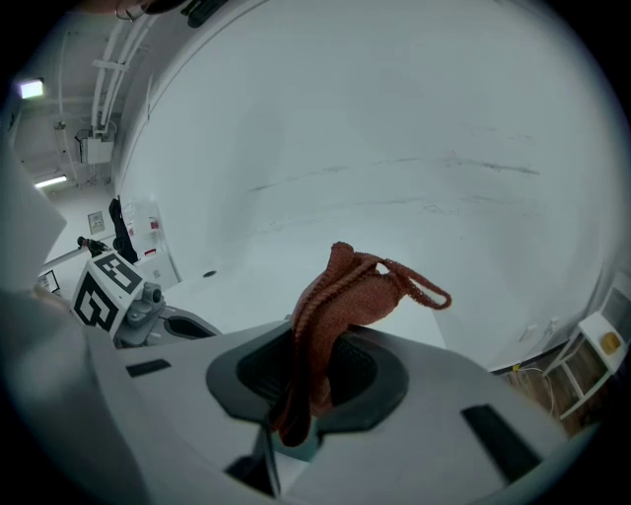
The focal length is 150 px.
(1) Give a pixel on the rust-red knitted cloth, and its distance along the optical axis in mm.
Solution: (x=346, y=306), 81 mm
